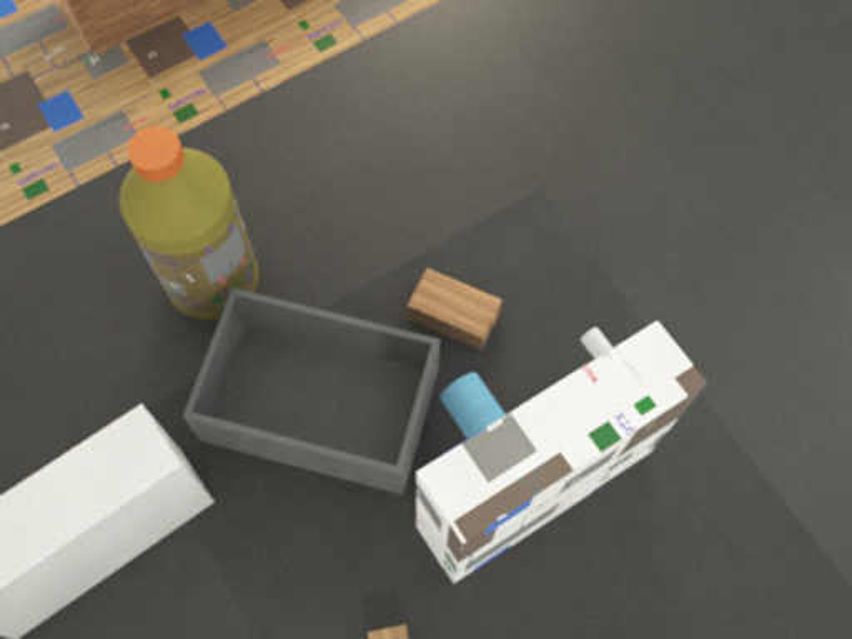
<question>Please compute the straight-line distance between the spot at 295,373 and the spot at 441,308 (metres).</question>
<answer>0.113</answer>
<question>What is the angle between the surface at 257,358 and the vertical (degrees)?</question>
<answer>90</answer>
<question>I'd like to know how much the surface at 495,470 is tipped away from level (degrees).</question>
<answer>0</answer>
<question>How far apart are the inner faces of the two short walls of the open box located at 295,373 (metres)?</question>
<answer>0.136</answer>
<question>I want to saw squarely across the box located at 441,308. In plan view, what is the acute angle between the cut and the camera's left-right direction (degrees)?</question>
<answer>66</answer>
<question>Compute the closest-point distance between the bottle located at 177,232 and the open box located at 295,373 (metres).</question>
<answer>0.010</answer>
